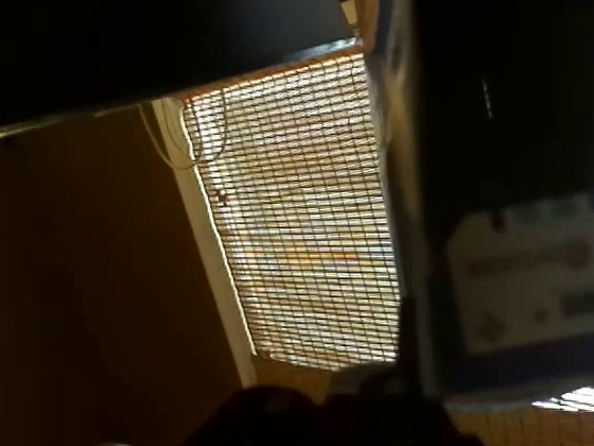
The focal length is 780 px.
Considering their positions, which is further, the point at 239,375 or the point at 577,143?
the point at 239,375

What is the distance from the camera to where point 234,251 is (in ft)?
7.10

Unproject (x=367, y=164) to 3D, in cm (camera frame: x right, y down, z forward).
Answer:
(15.5, -12.8, 168.5)

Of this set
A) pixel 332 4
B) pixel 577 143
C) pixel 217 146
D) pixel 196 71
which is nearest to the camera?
pixel 577 143

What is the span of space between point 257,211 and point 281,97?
1.173 ft

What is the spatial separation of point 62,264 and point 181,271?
78.3 cm

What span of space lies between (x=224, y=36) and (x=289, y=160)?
1.58 meters

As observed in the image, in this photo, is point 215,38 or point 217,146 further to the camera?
point 217,146

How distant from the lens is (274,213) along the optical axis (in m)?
1.99

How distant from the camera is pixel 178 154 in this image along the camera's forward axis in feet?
7.08

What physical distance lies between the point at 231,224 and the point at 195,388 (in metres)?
0.90

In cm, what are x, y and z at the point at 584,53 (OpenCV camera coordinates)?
(3.8, -2.2, 9.9)

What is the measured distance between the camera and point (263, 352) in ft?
7.44

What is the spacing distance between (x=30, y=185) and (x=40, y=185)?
0.128ft

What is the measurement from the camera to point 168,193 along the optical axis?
7.945 feet

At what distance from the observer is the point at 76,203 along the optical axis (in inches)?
113.17

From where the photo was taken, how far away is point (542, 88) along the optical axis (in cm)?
10.0

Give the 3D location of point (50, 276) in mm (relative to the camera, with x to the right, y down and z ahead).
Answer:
(-931, 206, 3077)

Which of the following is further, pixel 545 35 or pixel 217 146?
pixel 217 146

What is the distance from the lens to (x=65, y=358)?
3.12 meters

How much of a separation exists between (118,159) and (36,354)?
96.2 cm

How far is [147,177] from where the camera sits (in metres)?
2.47

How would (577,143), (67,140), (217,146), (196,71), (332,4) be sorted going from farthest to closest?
1. (67,140)
2. (217,146)
3. (332,4)
4. (196,71)
5. (577,143)
